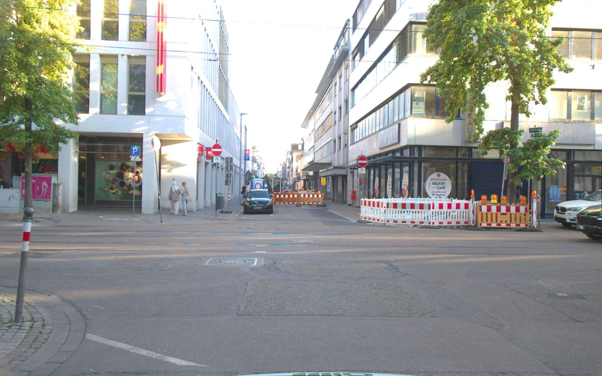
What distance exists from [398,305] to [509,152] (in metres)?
16.8

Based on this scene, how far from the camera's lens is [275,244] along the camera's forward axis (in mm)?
14011

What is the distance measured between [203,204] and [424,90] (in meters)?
15.2

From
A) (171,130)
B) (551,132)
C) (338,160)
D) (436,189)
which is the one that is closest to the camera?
(551,132)

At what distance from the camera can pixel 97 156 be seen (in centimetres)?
2847

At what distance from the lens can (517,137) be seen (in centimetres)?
2171

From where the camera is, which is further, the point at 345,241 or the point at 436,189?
the point at 436,189

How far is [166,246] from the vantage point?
44.4ft

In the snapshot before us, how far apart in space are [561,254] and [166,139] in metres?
19.9

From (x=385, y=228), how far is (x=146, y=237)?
9860 millimetres

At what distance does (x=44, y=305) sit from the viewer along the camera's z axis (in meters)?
6.66

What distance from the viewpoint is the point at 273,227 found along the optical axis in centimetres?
2080

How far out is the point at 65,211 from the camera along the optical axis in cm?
2464

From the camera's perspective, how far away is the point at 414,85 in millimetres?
26375

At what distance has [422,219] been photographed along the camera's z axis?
2441 cm

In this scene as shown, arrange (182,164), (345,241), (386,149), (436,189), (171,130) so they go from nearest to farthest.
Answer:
(345,241) → (171,130) → (436,189) → (182,164) → (386,149)

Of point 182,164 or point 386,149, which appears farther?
point 386,149

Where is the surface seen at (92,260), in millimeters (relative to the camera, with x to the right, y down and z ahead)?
(-4497, 1517, 10691)

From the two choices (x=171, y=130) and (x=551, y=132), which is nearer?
(x=551, y=132)

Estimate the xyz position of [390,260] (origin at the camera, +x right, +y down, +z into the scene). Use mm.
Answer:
(1888, 1607, 11241)

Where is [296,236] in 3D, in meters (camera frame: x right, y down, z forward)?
(-0.30, 1.61, 16.52)

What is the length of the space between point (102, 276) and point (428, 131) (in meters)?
20.5

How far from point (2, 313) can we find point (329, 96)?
191 ft
